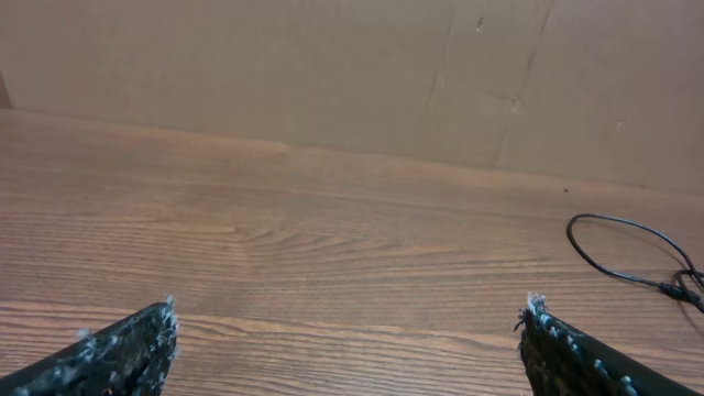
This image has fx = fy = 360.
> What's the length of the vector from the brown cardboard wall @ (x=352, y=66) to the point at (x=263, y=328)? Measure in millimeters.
around 417 mm
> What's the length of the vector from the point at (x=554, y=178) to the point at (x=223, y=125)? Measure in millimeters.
around 592 mm
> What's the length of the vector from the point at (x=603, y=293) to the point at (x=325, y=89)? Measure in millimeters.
around 462 mm
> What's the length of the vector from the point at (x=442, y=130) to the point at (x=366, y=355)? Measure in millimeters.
around 434 mm
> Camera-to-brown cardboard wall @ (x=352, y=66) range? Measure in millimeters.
around 556 mm
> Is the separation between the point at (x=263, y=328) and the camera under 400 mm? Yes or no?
yes
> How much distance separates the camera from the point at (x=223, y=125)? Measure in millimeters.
around 595 mm
